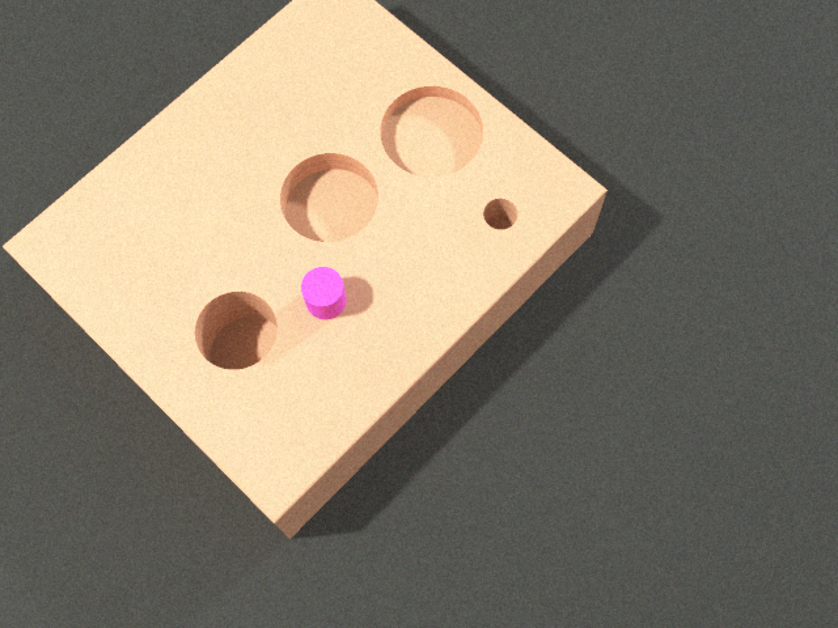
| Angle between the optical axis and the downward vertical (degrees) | 20 |
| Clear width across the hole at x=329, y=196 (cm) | 3 |
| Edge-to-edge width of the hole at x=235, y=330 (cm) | 3 |
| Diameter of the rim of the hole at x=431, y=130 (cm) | 4 |
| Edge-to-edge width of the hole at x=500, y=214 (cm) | 1 |
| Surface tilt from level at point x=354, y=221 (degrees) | 0 |
